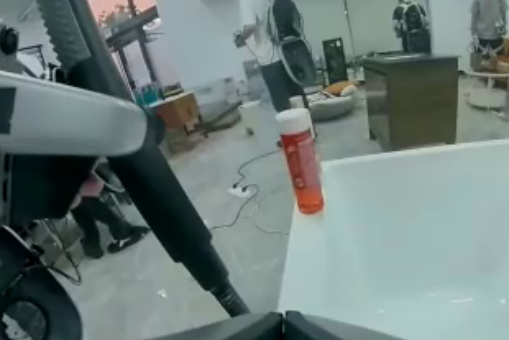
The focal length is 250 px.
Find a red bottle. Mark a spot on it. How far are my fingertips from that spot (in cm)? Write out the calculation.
Where the fingertips would meet: at (274, 310), depth: about 10.7 cm
Red bottle: at (294, 122), depth: about 43.5 cm
Forward = object depth - fingertip depth = 43.5 - 10.7 = 32.8 cm
Right of the fingertips: about 1.6 cm
Down from the fingertips: about -18.2 cm
Distance = sqrt(forward^2 + right^2 + down^2) = sqrt(32.8^2 + 1.6^2 + (-18.2)^2) = 37.5 cm
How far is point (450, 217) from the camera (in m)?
0.702
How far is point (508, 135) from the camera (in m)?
1.843
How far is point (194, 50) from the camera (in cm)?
505.8
